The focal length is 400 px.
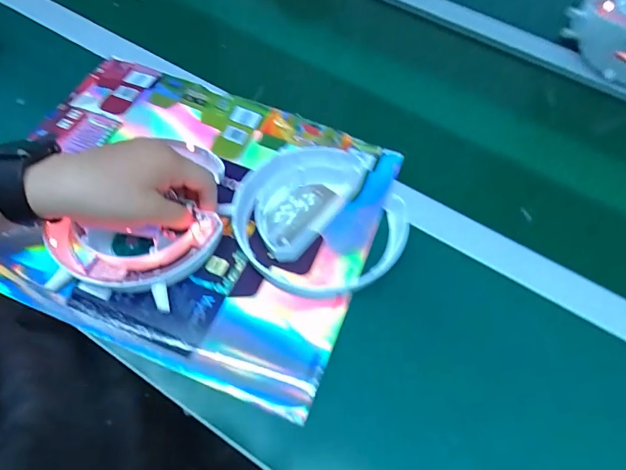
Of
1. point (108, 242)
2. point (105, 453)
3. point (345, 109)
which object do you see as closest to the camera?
point (105, 453)

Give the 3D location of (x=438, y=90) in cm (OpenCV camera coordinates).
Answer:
(22.2, -25.6, 71.2)

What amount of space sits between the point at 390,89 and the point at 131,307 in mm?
550

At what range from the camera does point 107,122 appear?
0.442 m

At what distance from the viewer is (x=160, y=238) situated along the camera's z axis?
33.8 centimetres

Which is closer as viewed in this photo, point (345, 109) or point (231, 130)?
point (231, 130)

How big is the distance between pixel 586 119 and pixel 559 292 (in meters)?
0.358

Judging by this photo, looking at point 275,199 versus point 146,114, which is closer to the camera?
point 275,199

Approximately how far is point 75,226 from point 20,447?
0.196 meters

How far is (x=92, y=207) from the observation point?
0.297 meters

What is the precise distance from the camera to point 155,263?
0.343 meters

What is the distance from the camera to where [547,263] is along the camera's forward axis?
0.387 m

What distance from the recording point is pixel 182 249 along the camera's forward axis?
34.9cm

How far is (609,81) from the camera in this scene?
20.41 inches

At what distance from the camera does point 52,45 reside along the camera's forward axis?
52.7cm

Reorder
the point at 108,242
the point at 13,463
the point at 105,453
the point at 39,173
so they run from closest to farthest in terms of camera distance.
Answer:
1. the point at 13,463
2. the point at 105,453
3. the point at 39,173
4. the point at 108,242

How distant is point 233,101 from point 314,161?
0.459 ft

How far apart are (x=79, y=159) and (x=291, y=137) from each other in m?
0.215

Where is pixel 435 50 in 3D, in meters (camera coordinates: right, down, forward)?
(0.190, -0.286, 0.623)

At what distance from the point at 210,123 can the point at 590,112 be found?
1.786ft

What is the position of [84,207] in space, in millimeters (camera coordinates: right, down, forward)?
(-167, -20, 295)

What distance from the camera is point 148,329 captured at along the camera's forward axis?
1.102 ft

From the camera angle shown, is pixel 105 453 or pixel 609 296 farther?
pixel 609 296
